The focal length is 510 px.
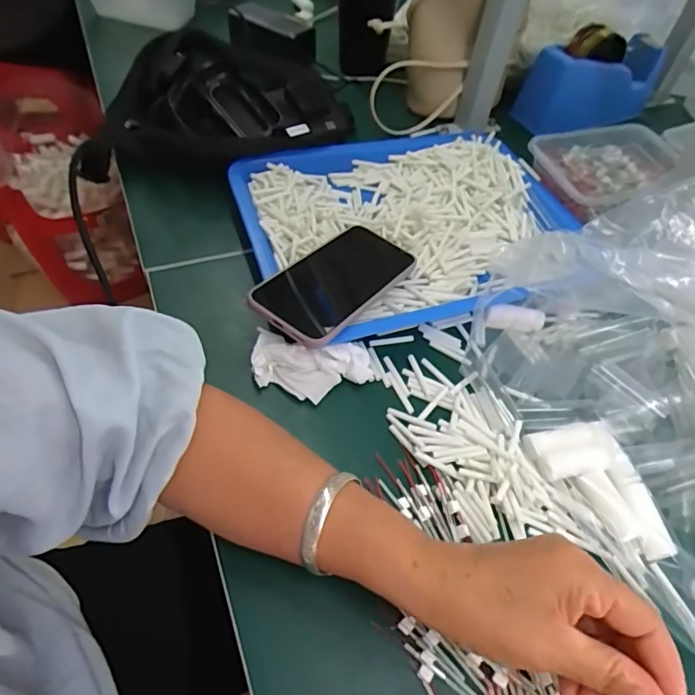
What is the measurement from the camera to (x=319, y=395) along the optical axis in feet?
1.293

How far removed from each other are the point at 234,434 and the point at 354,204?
30.0cm

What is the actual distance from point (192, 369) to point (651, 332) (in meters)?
0.354

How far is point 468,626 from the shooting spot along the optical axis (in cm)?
24.2

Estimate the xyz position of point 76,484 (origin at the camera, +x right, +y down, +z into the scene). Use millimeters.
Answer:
(-148, 75, 277)

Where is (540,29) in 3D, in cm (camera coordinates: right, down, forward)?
(26.9, -44.1, 70.4)

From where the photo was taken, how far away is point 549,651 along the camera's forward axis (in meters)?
0.235

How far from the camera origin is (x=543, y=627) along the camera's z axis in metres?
0.236

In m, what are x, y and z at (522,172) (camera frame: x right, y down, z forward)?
(0.190, -0.189, 0.549)

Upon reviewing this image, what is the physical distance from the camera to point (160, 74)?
0.528 m

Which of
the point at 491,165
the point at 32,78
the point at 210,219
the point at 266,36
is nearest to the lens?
the point at 210,219

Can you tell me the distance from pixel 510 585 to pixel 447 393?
0.179m

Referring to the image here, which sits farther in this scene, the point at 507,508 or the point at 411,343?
the point at 411,343

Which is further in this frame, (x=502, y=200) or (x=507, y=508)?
(x=502, y=200)

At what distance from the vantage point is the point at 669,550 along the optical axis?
0.338 meters

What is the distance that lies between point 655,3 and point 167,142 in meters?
0.646

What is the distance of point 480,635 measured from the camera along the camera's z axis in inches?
9.44

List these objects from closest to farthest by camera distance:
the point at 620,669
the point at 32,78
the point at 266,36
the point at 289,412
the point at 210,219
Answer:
the point at 620,669 → the point at 289,412 → the point at 210,219 → the point at 266,36 → the point at 32,78

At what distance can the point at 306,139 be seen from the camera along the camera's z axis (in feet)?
1.725

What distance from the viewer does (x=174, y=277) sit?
458mm

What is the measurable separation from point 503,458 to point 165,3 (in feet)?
2.241

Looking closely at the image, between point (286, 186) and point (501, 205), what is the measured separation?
22.5cm

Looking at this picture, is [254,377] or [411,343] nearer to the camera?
[254,377]
